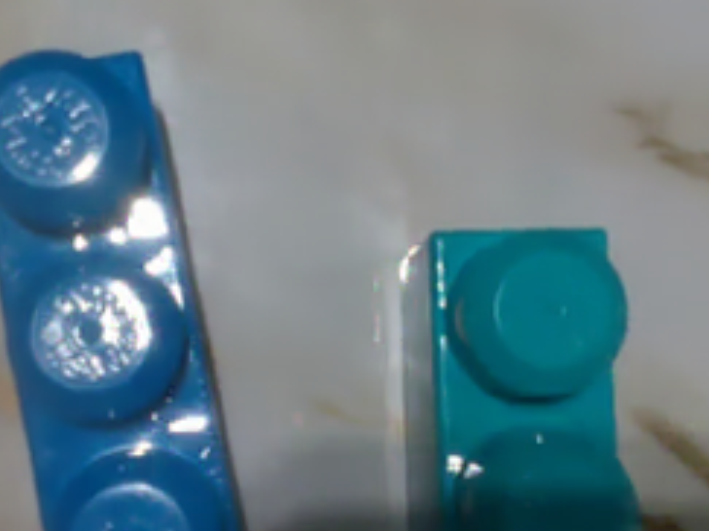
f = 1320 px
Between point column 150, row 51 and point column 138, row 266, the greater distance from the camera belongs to point column 150, row 51.
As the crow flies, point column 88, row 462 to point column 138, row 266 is three centimetres.
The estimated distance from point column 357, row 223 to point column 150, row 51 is five centimetres.
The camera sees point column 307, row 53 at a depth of twenty-six centimetres.
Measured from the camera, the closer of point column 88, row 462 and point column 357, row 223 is point column 88, row 462.
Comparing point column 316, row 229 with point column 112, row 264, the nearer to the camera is point column 112, row 264.
